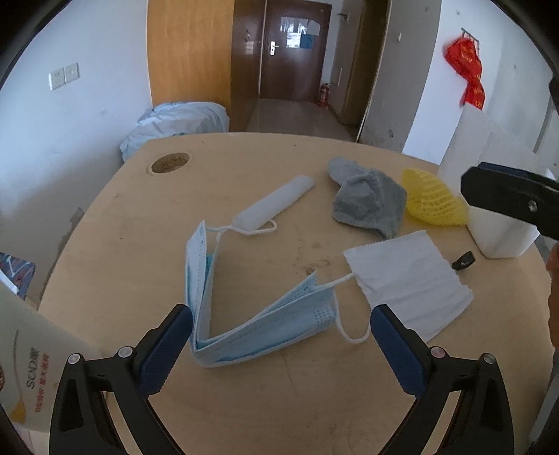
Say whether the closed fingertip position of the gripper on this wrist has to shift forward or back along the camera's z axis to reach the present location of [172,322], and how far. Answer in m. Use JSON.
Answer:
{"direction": "back", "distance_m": 0.047}

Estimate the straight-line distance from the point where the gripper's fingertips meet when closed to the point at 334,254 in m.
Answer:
0.072

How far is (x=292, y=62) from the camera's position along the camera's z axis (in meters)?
2.580

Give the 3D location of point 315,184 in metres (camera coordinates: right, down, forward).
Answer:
(0.041, -0.070, 0.245)

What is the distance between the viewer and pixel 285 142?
0.312 m

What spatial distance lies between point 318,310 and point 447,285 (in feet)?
0.472

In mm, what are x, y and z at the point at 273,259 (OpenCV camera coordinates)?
(-6, 13, 171)

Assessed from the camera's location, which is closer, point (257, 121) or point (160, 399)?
point (160, 399)

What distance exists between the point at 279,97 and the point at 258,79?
24.26 inches

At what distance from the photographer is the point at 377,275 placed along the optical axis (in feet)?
0.534

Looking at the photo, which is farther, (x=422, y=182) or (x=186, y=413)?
(x=422, y=182)

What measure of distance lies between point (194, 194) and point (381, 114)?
1.965 meters

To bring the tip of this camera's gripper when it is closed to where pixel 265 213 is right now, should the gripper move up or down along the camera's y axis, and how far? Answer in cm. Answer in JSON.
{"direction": "up", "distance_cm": 6.2}

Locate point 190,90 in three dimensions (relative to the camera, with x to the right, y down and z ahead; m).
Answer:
(-0.589, -1.000, 1.055)

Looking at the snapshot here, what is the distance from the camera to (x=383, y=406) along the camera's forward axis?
0.100 meters

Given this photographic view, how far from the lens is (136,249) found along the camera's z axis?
0.165 metres

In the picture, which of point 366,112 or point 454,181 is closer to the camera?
point 454,181

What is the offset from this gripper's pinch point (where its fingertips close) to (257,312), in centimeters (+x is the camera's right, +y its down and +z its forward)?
(-1.6, 1.2, 1.2)

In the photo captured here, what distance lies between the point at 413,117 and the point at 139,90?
1827 mm

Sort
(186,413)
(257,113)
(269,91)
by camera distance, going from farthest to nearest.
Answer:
1. (269,91)
2. (257,113)
3. (186,413)

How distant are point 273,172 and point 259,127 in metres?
2.281

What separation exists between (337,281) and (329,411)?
96 millimetres

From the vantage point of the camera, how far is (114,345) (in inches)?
4.26

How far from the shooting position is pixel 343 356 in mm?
124

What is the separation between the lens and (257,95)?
2744 millimetres

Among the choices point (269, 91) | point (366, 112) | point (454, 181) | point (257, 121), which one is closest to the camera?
point (454, 181)

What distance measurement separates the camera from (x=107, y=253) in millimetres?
157
